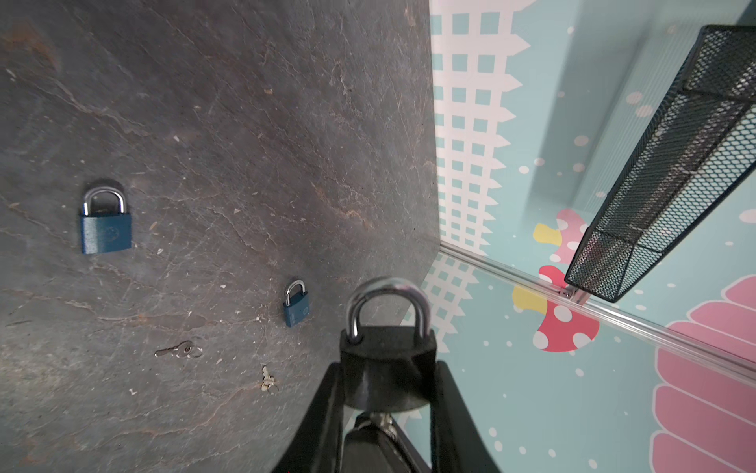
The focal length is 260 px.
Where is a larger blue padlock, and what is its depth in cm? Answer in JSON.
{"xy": [106, 230], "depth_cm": 17.7}
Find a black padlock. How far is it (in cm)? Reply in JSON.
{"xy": [408, 367], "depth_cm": 8.1}
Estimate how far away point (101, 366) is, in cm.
20.7
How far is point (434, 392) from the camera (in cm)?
7.7
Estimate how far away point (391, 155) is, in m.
0.474
